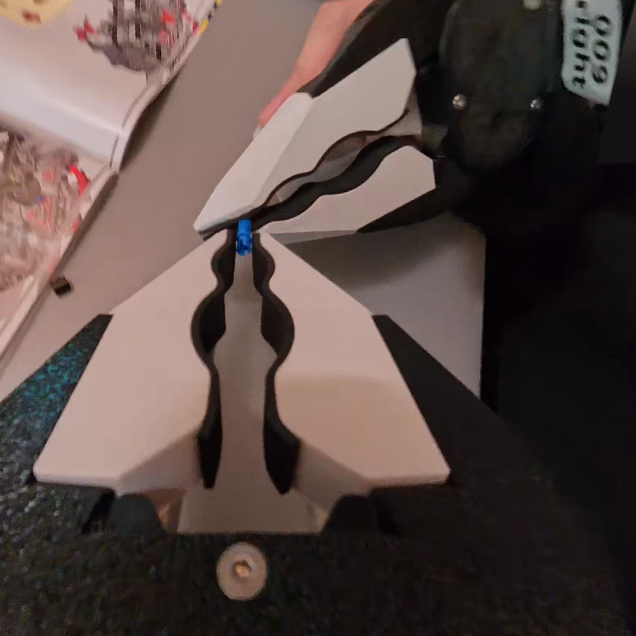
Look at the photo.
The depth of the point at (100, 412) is 7 cm.
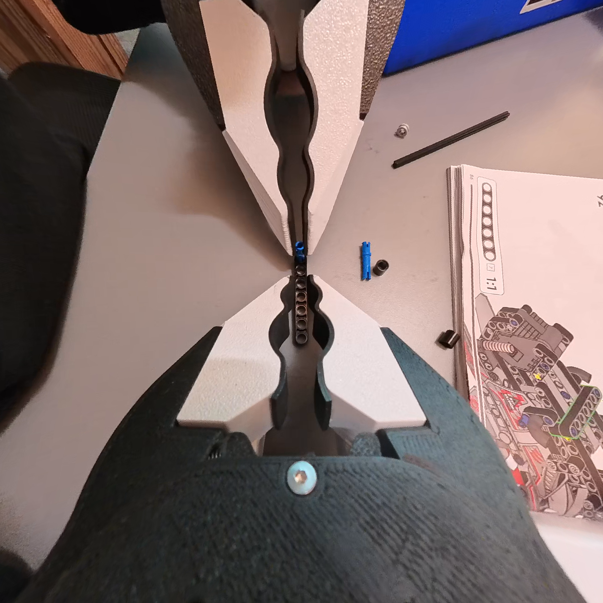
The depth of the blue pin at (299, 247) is 14 cm.
